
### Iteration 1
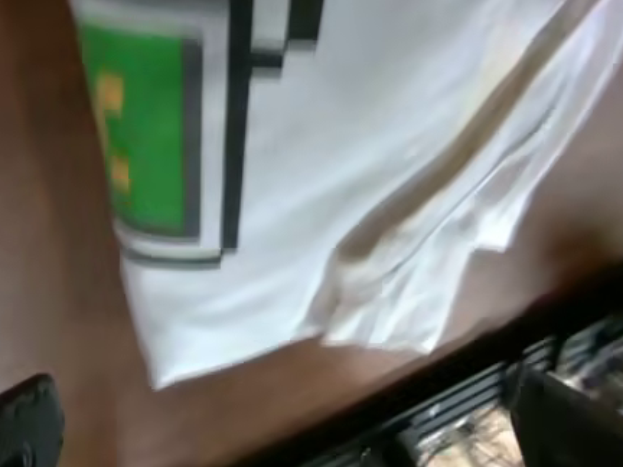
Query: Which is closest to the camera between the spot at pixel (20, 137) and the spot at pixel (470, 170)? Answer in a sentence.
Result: That's the spot at pixel (20, 137).
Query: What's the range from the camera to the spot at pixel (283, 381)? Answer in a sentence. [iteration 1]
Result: The depth is 0.296 m.

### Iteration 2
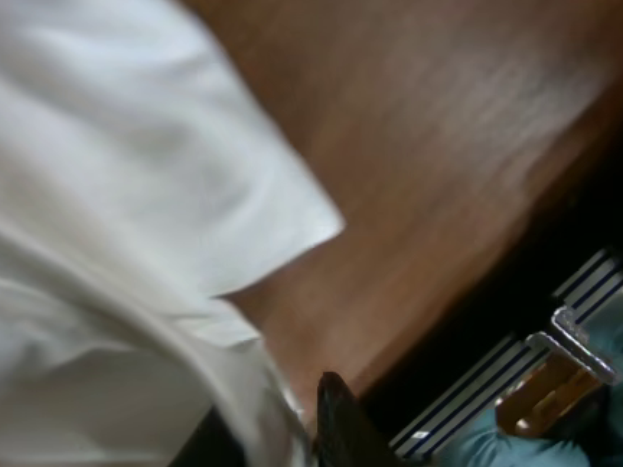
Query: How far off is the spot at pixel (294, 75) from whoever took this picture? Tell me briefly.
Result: 0.093 m or so.
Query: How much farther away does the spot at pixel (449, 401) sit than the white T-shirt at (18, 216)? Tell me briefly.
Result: 0.119 m.
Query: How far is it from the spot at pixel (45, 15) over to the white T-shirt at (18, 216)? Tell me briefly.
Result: Best guess: 0.036 m.
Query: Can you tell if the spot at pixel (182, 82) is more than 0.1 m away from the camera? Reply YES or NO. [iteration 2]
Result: NO.

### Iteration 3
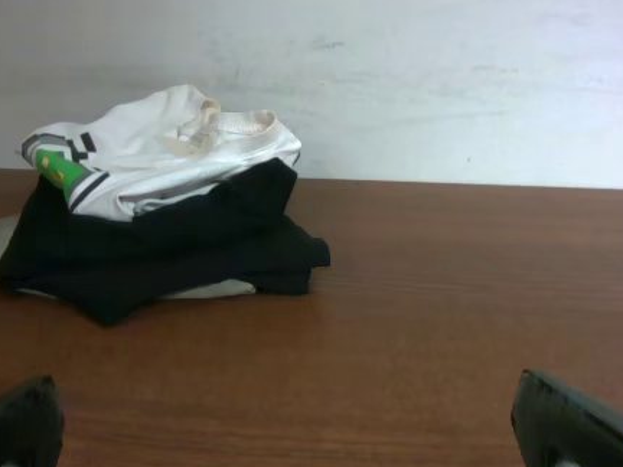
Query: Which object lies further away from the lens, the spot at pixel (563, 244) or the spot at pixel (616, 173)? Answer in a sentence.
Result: The spot at pixel (616, 173) lies farther out.
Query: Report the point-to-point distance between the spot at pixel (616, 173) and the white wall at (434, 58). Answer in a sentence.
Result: The distance is about 0.277 m.
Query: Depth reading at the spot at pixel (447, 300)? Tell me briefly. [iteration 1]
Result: 0.242 m or so.
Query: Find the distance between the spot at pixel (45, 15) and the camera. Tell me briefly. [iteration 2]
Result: Around 0.066 m.
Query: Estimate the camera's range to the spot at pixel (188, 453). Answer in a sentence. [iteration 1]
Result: That's 0.300 m.
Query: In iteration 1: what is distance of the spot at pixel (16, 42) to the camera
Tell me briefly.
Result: Roughly 0.142 m from the viewpoint.
